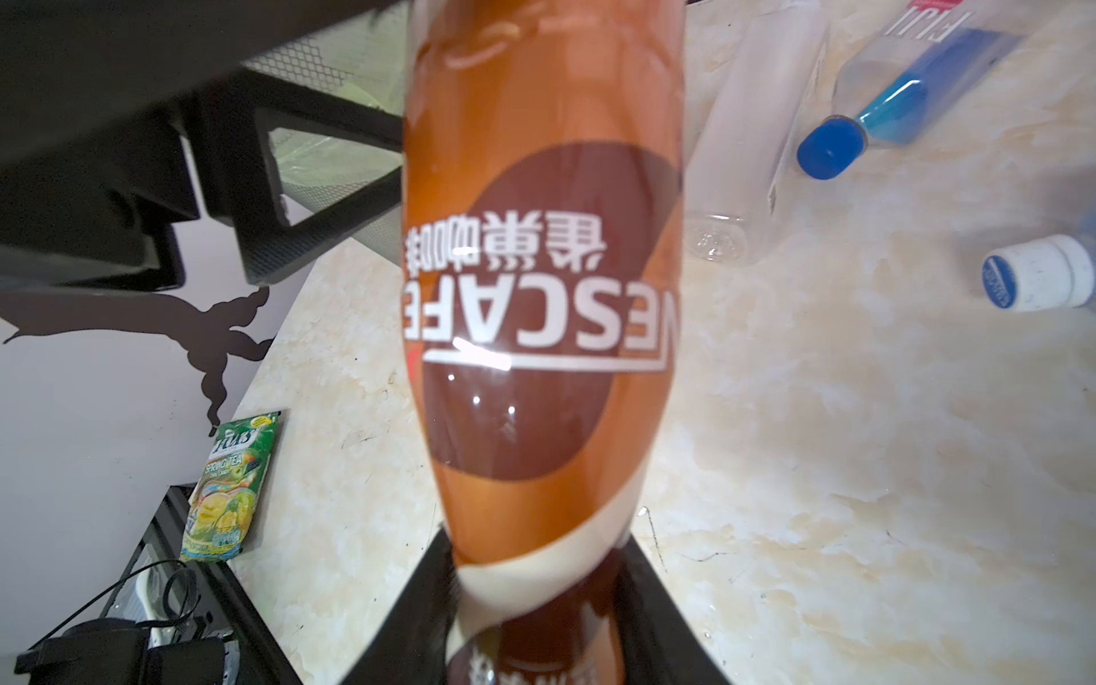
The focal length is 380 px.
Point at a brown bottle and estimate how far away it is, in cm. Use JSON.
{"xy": [542, 129], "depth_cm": 5.5}
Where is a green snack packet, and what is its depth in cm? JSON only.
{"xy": [226, 493], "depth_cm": 44.5}
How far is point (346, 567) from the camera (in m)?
0.35
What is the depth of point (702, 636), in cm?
21.2
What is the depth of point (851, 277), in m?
0.24
